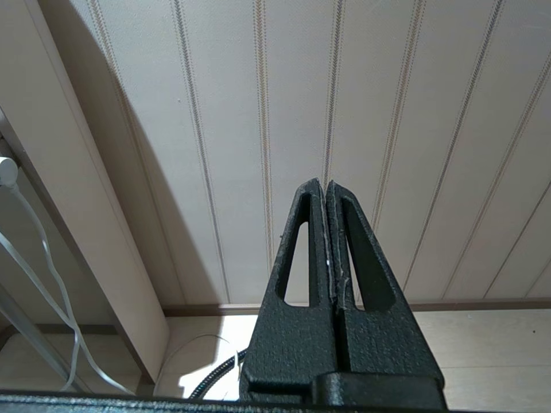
> Okay, the point at (167,313) versus the point at (258,46): which one's closer to the camera?
point at (258,46)
> What is the distance between the camera and the point at (347,117)? Measure in centimetres.
65.4
> The point at (287,42) is less than 30 cm from camera, true?
No.
> Compare the depth of the point at (98,53) and the point at (532,339); which is closer to the camera?
point at (98,53)
> Report the depth value at the point at (441,148). Measure in centimetres.
67.7
